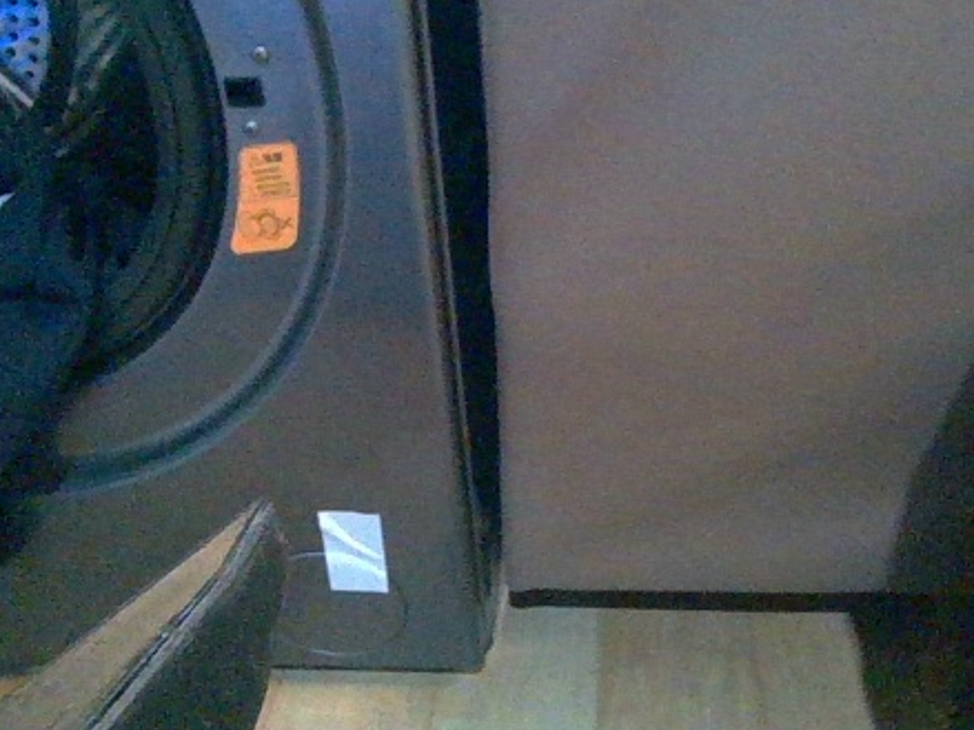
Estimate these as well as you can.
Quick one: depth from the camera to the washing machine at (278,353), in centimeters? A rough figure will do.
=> Close to 45 centimeters.
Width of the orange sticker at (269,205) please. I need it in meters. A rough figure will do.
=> 0.03 meters, roughly.
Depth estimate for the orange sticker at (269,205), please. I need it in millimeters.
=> I'd estimate 402 millimeters.
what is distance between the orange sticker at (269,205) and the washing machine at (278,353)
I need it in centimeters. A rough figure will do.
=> approx 8 centimeters
